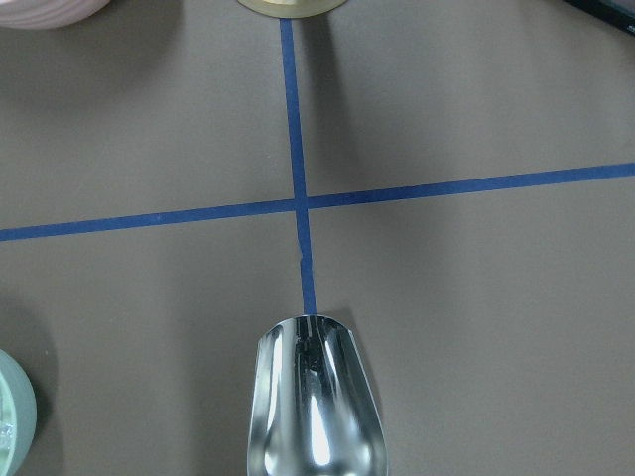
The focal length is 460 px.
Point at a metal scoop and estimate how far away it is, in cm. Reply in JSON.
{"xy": [316, 426], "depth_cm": 32.8}
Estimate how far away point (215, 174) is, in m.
0.38
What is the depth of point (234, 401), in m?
0.36
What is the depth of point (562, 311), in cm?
35.2
